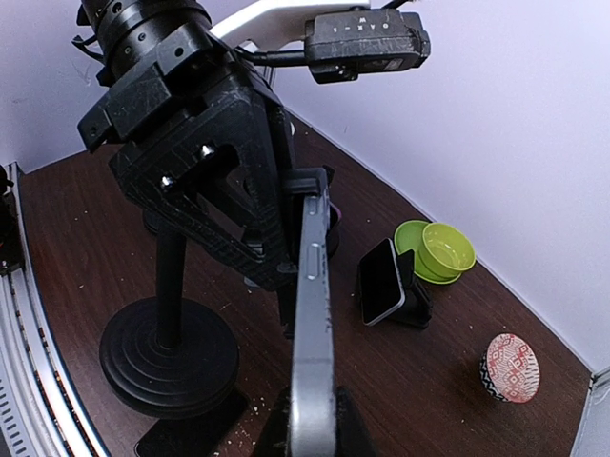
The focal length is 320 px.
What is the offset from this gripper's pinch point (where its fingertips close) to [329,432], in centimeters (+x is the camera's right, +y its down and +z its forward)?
(0.2, -1.3, -3.6)

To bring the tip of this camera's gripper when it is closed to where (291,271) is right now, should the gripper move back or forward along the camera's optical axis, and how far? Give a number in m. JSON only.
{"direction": "forward", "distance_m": 0.039}

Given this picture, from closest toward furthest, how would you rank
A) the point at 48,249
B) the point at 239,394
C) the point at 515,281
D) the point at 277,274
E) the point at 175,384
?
the point at 277,274 → the point at 175,384 → the point at 239,394 → the point at 48,249 → the point at 515,281

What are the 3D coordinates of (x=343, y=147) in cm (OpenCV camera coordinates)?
(8.6, -20.1, 80.3)

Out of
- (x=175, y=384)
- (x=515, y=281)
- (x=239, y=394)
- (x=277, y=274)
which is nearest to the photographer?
(x=277, y=274)

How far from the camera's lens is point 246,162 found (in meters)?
0.113

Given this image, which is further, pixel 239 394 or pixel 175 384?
pixel 239 394

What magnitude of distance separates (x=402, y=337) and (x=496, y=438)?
231 mm

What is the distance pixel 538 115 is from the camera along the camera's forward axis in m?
0.447

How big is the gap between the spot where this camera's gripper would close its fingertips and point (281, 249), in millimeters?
59

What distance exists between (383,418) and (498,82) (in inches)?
22.82

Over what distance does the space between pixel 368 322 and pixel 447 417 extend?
0.627ft

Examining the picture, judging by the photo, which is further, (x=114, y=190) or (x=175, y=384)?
(x=114, y=190)

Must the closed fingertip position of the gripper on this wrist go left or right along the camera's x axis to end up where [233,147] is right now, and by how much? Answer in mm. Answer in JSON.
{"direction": "left", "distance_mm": 30}

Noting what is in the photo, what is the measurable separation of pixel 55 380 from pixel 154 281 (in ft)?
0.684

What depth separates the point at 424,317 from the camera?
1.565 feet

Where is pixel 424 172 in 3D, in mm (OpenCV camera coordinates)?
(250, -116, 669)

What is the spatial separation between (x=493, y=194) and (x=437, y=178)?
0.418 feet

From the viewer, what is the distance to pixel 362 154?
77.1 cm

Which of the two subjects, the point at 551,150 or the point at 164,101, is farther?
the point at 551,150

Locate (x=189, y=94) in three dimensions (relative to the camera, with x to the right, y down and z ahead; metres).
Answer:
(-0.044, -0.048, 0.106)

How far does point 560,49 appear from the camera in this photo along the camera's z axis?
36.7 centimetres

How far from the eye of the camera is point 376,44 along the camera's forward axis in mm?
112

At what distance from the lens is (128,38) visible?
4.40 inches

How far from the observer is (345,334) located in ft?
1.471

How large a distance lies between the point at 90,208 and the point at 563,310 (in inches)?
37.43

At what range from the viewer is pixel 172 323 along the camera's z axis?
0.676 feet
